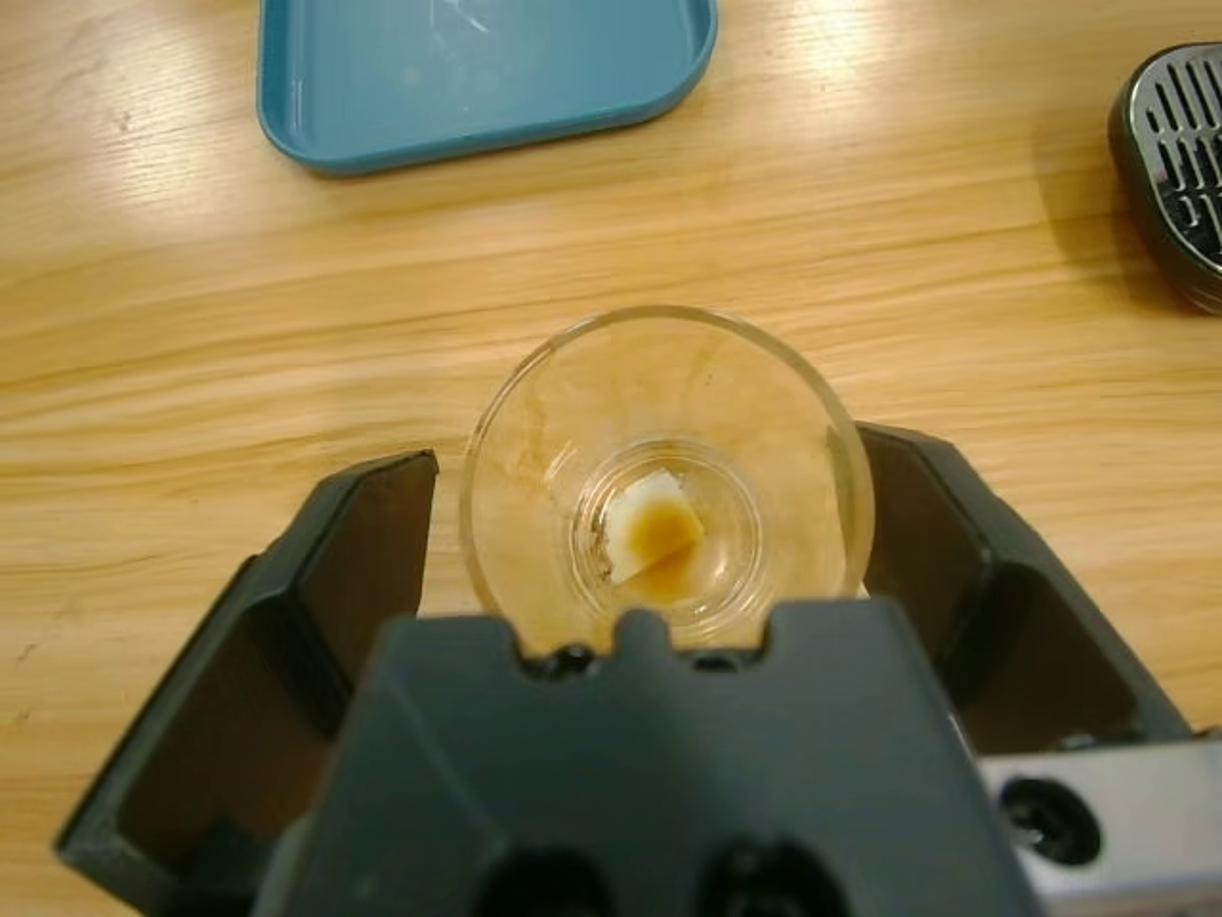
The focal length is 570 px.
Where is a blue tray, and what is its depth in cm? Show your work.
Pixel: (371, 85)
Endpoints: (258, 86), (692, 86)
Apparent span = 692 - 258 = 434 px
Actual span ≈ 16.4 cm
Depth = focal length × actual span / apparent span = 570 × 16.4 / 434 = 21.5 cm
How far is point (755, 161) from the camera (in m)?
0.195
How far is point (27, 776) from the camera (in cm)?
18.5
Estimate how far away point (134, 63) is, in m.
0.230
